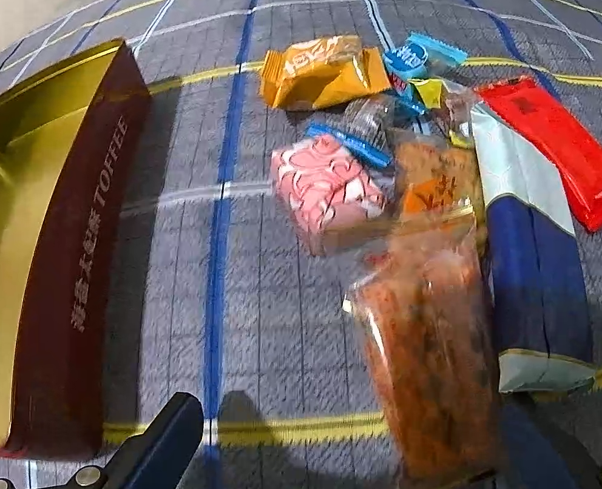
Q: From this vantage point, how far off is the point at [587, 212] (millimetres)? A rough figure will do. Answer in JSON.
A: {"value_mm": 145}
Q: How far is the point at [483, 126] located from the point at [466, 92] (millimetres)? A rough figure will do. Answer in JSON.
A: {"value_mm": 38}
Q: How much farther from the camera is the point at [130, 156] than the point at [486, 127] (millimetres)? A rough figure will do. Answer in JSON.
A: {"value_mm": 54}
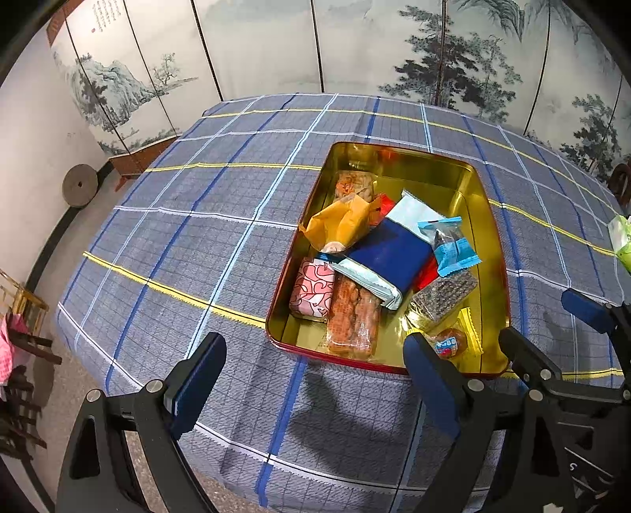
Q: From this vantage point, how far off is the point at [259, 201] (millimetres)? A rough figure will do. Answer in JSON.
A: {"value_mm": 290}
Q: How far is the point at [358, 145] located from the point at [333, 122] (millimetres)? A rough figure will do. Answer in JSON.
A: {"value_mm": 184}
Q: How much farther from the camera is the point at [358, 145] than the point at [269, 324] (millimetres)? A rough figure will do. Answer in JSON.
A: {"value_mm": 101}
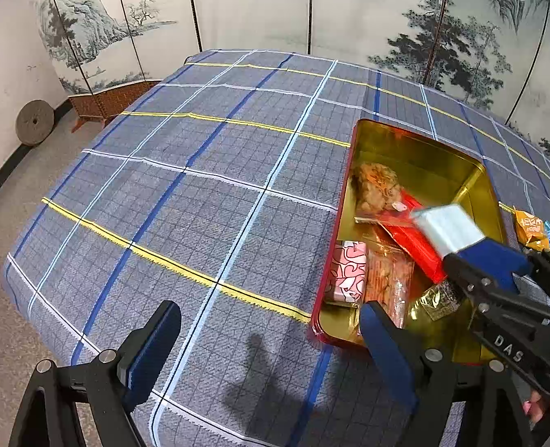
Q: From this vantage point, how far off is the point at [294, 340] (millimetres)? A rough figure will do. Answer in JSON.
A: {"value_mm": 177}
Q: How far is the point at [480, 200] located from the point at [173, 262] (millimetres)? A rough figure will do. Answer in JSON.
A: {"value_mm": 345}
Q: How much farther from the camera is the point at [299, 246] than the point at [337, 407] (millimetres)? A rough figure will do. Answer in JSON.
A: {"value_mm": 77}
